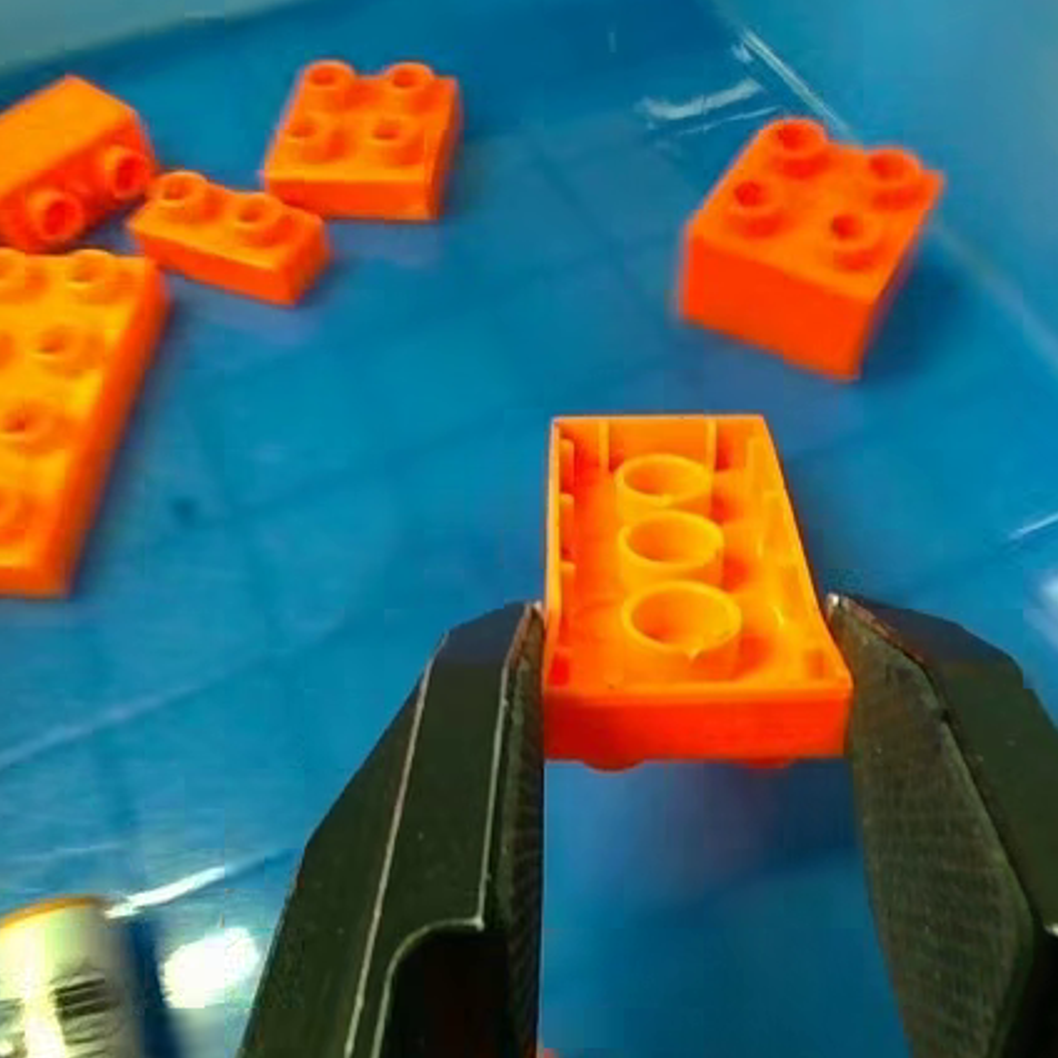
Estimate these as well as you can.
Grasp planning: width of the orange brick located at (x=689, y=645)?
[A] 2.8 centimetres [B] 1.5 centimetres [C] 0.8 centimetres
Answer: [A]
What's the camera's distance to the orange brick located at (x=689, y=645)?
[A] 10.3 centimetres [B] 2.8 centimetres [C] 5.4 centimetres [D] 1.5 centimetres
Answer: [A]
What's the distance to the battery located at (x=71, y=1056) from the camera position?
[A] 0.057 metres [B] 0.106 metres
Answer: [B]
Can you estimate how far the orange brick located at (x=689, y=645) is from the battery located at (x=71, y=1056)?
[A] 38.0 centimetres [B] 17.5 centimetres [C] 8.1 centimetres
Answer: [C]
